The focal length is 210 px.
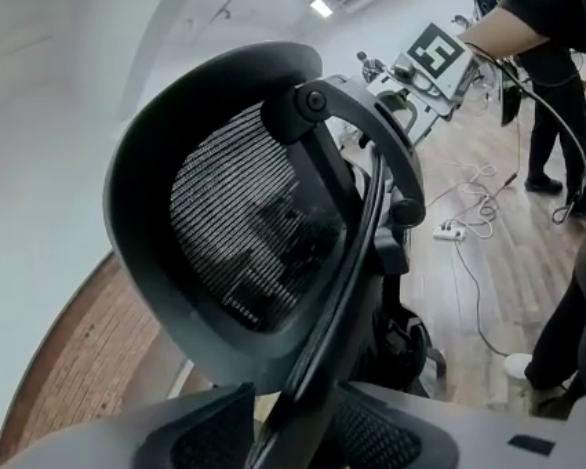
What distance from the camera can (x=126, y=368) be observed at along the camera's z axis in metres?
1.088

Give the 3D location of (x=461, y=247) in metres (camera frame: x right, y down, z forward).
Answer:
(1.122, 0.041, 1.176)

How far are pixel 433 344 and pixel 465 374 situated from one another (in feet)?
0.746

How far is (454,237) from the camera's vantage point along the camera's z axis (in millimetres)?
1256

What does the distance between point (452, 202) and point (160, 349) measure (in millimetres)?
2646

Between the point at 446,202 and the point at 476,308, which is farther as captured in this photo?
the point at 446,202

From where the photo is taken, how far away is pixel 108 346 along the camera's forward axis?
107.2 centimetres

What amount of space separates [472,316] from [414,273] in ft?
1.632

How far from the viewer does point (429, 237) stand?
4.715 feet

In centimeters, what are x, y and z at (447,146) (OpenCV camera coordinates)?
(195.7, -121.4, 231.8)

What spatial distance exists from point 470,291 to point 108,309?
2421 millimetres

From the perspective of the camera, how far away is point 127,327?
4.047ft

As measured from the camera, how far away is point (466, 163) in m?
1.808

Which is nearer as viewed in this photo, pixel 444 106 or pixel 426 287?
pixel 444 106

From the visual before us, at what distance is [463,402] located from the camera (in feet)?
1.794

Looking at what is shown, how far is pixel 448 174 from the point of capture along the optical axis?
1.870m

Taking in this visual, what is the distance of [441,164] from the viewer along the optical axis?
208.1 centimetres

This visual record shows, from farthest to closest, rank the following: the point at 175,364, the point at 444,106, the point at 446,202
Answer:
the point at 446,202
the point at 175,364
the point at 444,106

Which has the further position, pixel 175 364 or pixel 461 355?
pixel 175 364

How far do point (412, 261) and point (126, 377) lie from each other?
2310 mm

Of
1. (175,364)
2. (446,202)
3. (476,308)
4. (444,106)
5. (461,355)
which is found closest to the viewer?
(444,106)

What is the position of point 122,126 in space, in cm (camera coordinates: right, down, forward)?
(-136.5, -95.0, 138.1)

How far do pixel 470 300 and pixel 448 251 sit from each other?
1.377 ft
